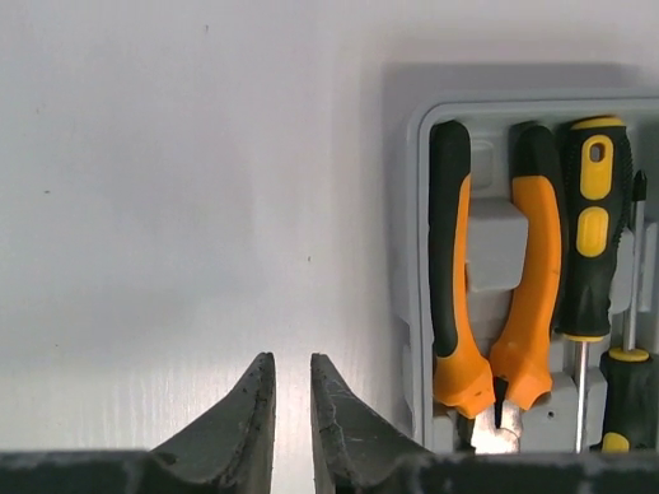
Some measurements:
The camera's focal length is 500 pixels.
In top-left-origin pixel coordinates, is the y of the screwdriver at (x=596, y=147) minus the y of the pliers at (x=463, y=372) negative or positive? negative
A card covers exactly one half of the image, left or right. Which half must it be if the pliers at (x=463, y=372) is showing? left
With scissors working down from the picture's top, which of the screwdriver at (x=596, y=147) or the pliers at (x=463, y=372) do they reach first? the screwdriver
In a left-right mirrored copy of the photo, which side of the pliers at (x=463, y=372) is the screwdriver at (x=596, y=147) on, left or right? left
